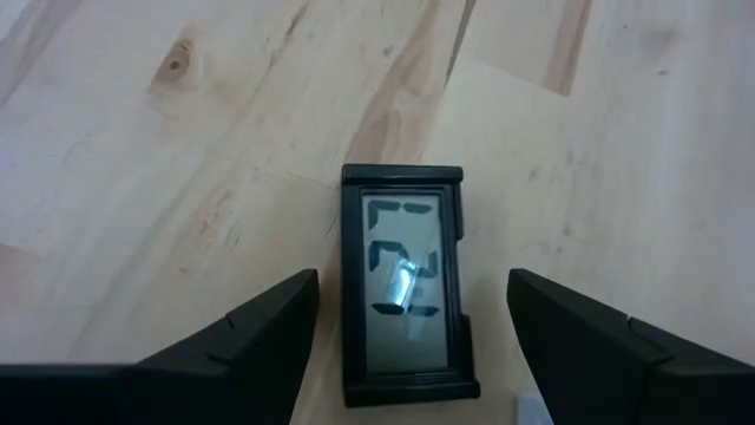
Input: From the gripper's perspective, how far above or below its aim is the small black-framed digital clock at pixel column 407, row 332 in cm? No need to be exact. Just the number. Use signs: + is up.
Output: -1
